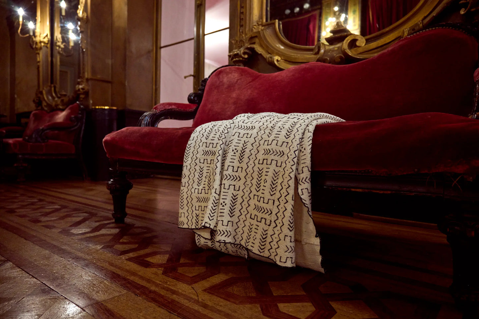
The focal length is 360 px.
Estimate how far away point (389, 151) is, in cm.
94.2
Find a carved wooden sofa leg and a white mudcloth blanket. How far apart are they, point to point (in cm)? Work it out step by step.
Carved wooden sofa leg: pixel (119, 192), depth ≈ 160.6 cm
White mudcloth blanket: pixel (253, 187), depth ≈ 115.5 cm
Offset across the image ≈ 58.5 cm
Depth offset = 160.6 − 115.5 = 45.1 cm
Distance = √(offset across the image² + depth offset²) = √(58.5² + 45.1²) = 73.9 cm
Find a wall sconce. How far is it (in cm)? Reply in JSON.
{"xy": [32, 32], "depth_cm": 439.5}
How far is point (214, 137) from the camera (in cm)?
126.1
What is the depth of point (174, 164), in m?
1.380
